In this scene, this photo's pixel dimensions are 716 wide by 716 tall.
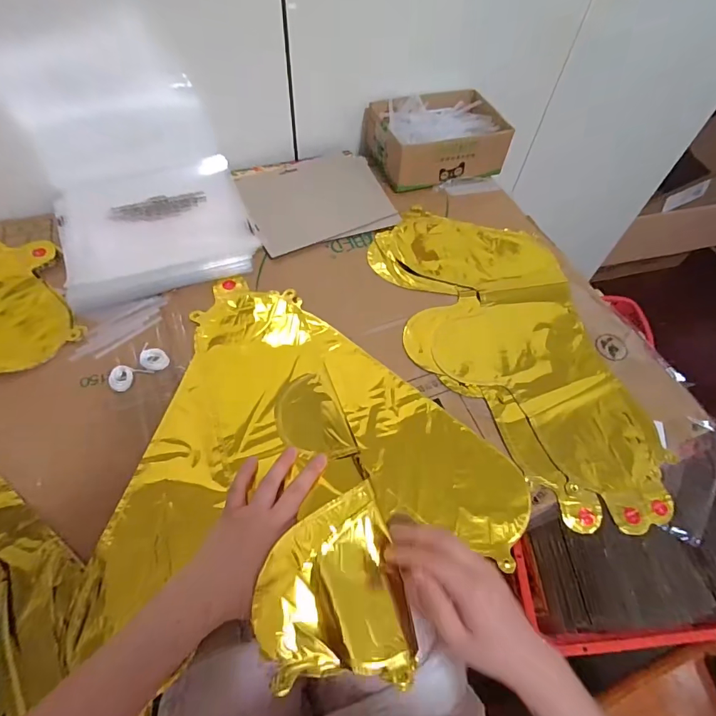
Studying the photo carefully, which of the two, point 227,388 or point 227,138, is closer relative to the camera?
point 227,388

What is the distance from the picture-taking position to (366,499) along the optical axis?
0.38 metres

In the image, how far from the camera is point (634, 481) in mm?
414

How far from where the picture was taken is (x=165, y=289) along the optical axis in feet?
1.69

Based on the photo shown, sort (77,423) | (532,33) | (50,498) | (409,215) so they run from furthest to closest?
(532,33)
(409,215)
(77,423)
(50,498)

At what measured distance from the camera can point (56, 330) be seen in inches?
18.55

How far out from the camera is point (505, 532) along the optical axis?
0.38 m

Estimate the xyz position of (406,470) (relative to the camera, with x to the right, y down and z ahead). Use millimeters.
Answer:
(48, 111, 411)

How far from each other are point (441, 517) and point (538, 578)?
32.1 centimetres

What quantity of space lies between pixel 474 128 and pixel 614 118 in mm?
339

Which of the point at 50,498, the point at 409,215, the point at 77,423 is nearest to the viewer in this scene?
the point at 50,498

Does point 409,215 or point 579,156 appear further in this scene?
point 579,156

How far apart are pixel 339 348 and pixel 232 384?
121 millimetres

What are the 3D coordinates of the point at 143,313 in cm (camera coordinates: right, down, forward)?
(-25.0, -5.1, 49.9)

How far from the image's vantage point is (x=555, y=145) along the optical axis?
2.773 ft

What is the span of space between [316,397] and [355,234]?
0.869 feet

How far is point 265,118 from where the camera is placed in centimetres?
62.7

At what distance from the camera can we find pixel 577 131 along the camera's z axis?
2.685 feet

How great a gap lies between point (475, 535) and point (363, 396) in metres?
0.17

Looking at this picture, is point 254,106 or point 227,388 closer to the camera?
point 227,388

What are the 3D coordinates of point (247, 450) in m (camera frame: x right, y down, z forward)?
(-0.108, 0.092, 0.414)

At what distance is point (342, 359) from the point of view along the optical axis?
18.35 inches

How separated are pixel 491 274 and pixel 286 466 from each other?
1.158 feet
